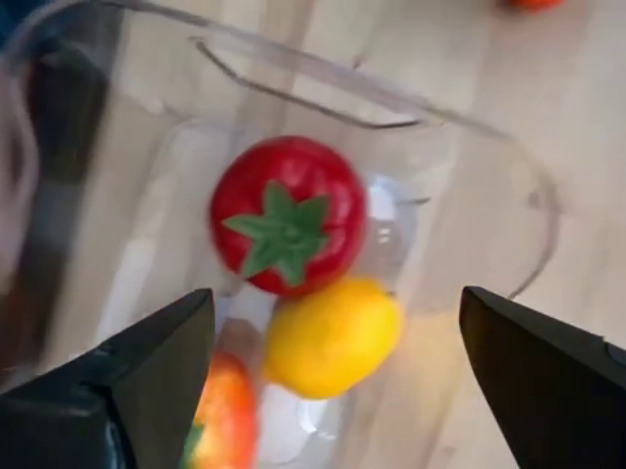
Would turning the camera right reduce the error in centring the tray at (494, 155)?
Answer: Yes.
Suppose you tipped the photo onto its side so its top edge faced right. Which of the yellow fruit at (330, 335) or the tomato at (287, 214) would sit nearer the right edge?
Answer: The tomato.
To get the tray at (494, 155) out of the picture by the shortest sideways route, do I slide it left or right?
Answer: Right.
In pixel coordinates where y counts downward from the top row, which of the tomato at (287, 214) or the yellow fruit at (330, 335) has the smaller y value?
Answer: The tomato.
